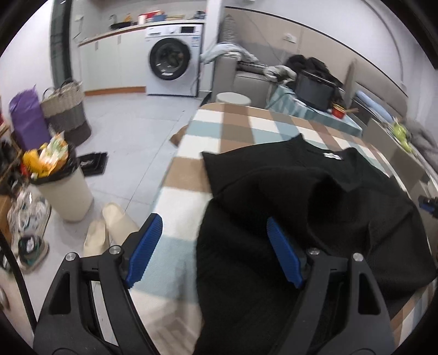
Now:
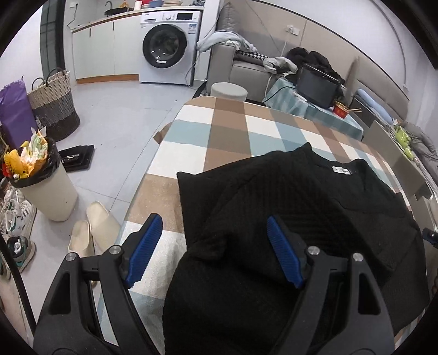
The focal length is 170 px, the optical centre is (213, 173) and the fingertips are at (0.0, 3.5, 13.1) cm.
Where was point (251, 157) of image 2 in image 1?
[254, 145]
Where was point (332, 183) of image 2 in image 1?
[324, 166]
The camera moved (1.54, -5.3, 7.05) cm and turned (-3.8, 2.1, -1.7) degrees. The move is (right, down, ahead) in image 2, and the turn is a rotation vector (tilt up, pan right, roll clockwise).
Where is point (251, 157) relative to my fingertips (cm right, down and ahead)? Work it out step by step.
Match in image 1: (254, 145)
Lens distortion: too large to triangulate
Depth by eye ≈ 26.3 cm
Right of the camera = (x - centre x) * depth / focal length = (251 - 213) * 26.3 / 170 = 5.9 cm
Down from the camera = (y - centre y) * depth / focal length = (157 - 173) * 26.3 / 170 = -2.5 cm
Offset = (right, down, depth) - fingertips = (5.9, -2.5, 26.3) - (0.0, 3.5, 13.1) = (5.9, -6.0, 13.2) cm
Between the fingers? no
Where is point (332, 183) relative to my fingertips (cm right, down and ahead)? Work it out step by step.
Match in image 1: (324, 166)
Lens distortion: too large to triangulate
Depth by eye ≈ 24.3 cm
Right of the camera ≈ 20.8 cm
Down from the camera ≈ 1.7 cm
Offset = (right, down, depth) - fingertips = (20.8, 1.7, 24.3) - (0.0, 3.5, 13.1) = (20.8, -1.8, 11.2) cm
Between the fingers? no
